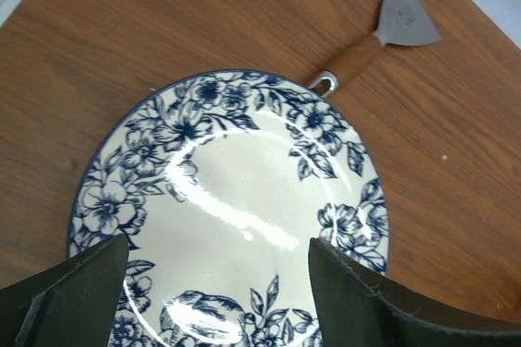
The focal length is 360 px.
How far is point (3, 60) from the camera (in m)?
0.228
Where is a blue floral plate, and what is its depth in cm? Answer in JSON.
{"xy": [233, 165], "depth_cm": 23.6}
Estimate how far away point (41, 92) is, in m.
0.235
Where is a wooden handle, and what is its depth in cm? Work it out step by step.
Position in the image: (356, 56)
Endpoints: (348, 48), (364, 68)
Size in the image = √((364 − 348)² + (68 − 48)²) = 26 px
True size ≈ 2.3 cm
Distance = focal length × true size / size in the image = 360 × 2.3 / 26 = 31.8 cm
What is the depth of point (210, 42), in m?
0.287
